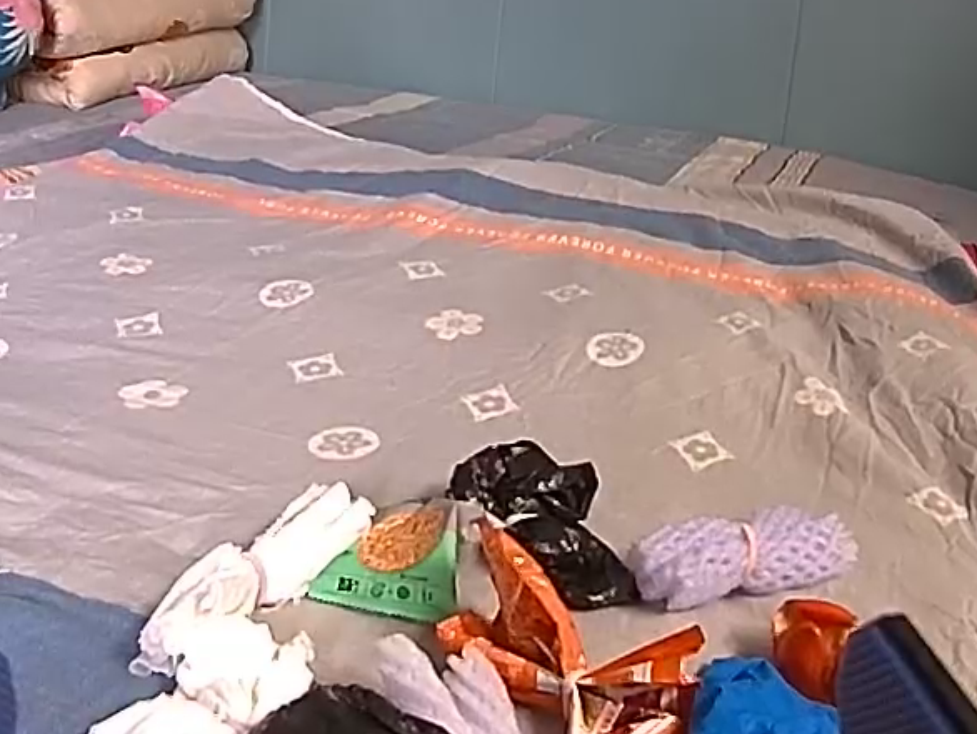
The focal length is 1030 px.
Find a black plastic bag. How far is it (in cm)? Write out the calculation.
Pixel: (539, 499)
Endpoints: (488, 448), (638, 591)
Apparent span = sqrt((638 - 488)**2 + (591 - 448)**2) = 207 px
Real span ~ 11.4 cm
Distance = focal length * real span / apparent span = 1030 * 11.4 / 207 = 56.7 cm
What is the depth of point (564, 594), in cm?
49.5
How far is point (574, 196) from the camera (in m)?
1.09
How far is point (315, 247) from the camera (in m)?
0.97
